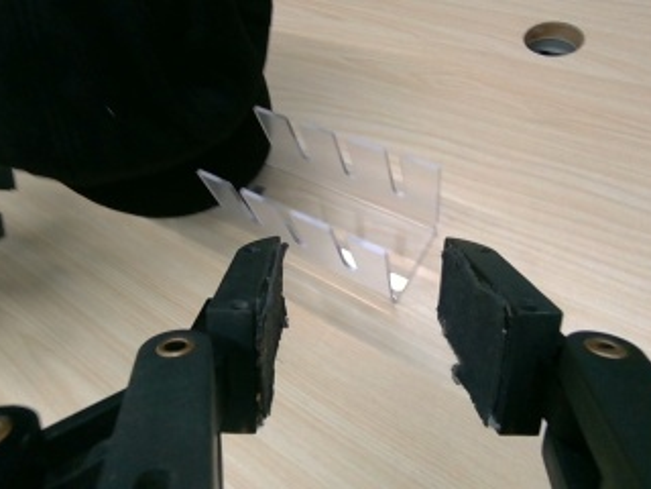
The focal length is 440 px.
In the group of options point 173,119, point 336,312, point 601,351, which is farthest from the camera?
point 336,312

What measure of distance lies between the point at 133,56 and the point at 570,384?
225 millimetres

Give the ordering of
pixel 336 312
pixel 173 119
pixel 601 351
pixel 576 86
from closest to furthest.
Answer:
pixel 601 351 → pixel 173 119 → pixel 336 312 → pixel 576 86

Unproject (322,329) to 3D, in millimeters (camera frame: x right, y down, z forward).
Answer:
(-2, 57, 296)

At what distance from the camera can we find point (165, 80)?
0.230 metres

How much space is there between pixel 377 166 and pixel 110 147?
0.550 feet

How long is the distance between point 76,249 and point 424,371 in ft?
0.978

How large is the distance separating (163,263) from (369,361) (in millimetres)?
180

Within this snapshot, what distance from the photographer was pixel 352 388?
10.75 inches

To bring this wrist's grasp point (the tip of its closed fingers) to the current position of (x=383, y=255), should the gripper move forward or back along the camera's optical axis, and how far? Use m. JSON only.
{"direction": "forward", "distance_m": 0.141}

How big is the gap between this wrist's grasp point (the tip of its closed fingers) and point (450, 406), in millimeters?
181

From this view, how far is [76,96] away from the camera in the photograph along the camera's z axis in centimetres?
21.0

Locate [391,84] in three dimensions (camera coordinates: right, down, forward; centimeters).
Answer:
(6.0, -14.5, 40.0)

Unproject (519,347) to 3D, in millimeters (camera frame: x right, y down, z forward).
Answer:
(33, 17, 74)

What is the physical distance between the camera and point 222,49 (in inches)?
9.51

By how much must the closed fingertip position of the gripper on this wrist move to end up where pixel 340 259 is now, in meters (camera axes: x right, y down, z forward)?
(0.002, 0.002, 0.181)

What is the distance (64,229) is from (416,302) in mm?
308

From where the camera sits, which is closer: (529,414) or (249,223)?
(529,414)

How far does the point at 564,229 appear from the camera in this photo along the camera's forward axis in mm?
301

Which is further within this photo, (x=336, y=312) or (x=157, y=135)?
(x=336, y=312)

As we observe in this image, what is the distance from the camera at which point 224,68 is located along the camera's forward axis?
0.249 meters

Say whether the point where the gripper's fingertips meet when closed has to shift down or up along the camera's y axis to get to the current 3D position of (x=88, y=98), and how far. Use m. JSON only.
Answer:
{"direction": "up", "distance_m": 0.079}

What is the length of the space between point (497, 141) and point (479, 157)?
0.022 m

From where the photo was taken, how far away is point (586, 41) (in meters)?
0.386

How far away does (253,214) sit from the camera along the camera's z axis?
31.6 cm

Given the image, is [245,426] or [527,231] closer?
[245,426]

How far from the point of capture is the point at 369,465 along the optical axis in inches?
9.82
